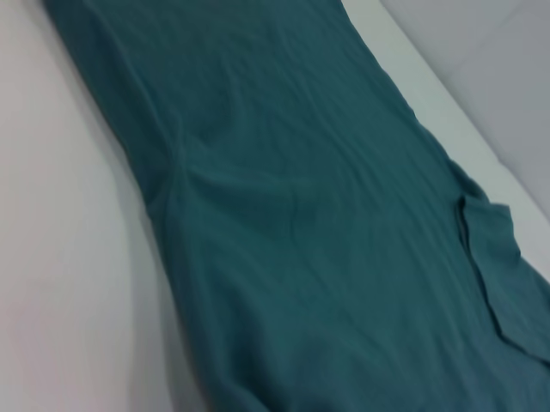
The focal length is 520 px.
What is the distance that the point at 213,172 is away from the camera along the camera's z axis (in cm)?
28.5

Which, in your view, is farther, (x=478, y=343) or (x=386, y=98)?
(x=386, y=98)

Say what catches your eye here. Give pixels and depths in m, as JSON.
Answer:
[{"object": "shirt", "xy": [301, 215], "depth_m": 0.333}]

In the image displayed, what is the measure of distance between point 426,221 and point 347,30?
36.9cm

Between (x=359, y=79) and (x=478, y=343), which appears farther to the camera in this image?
(x=359, y=79)

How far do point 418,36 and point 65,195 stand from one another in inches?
37.30

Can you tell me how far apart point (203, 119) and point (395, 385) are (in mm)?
200

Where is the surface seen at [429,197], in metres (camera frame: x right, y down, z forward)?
(0.162, -0.012, 0.530)

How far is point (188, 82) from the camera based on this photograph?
364 mm

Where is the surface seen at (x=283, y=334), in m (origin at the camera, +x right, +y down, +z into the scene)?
(0.007, 0.059, 0.247)

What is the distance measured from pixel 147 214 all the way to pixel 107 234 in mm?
28

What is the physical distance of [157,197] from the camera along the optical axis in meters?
0.257

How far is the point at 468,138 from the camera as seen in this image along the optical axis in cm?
84.5

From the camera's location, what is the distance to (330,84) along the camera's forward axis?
558 millimetres

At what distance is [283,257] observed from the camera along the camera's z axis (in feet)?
0.974

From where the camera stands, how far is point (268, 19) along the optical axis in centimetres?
56.1

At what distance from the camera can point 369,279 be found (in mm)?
350

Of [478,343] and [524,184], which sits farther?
[524,184]
